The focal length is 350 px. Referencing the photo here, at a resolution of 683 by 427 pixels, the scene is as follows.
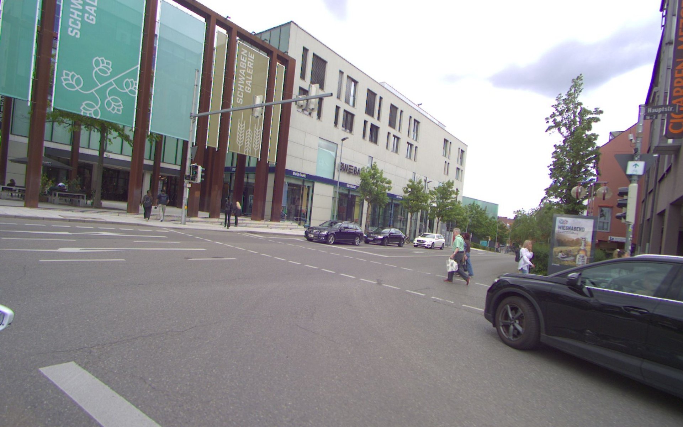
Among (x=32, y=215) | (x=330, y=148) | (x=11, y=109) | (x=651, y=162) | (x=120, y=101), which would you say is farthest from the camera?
(x=330, y=148)

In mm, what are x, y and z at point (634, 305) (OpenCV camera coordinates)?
(3304, 900, 3986)

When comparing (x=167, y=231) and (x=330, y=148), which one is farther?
(x=330, y=148)

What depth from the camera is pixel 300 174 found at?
32.7 meters

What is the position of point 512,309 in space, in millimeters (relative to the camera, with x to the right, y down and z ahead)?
(2574, 1252, 5319)

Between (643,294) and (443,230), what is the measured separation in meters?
60.0

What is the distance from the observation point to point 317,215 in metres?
35.3

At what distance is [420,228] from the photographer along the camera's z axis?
2151 inches

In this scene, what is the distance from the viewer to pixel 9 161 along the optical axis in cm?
2798

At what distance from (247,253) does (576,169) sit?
2177 centimetres

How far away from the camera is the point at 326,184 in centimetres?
3590

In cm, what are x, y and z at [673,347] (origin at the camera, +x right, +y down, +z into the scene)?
(340, 123, 362)

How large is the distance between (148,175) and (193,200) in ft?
59.1

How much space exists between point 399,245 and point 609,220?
65.1 feet

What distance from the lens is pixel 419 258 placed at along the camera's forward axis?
62.1 ft

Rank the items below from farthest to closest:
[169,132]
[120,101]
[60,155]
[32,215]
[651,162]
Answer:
[60,155], [169,132], [120,101], [32,215], [651,162]

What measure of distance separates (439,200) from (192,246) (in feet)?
144

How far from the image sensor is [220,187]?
23818 mm

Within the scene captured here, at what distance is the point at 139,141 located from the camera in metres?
19.6

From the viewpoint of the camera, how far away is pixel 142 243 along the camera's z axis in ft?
35.4

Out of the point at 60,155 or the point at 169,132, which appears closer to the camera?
the point at 169,132

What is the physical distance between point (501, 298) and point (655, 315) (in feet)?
6.65

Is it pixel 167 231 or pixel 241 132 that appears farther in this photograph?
pixel 241 132
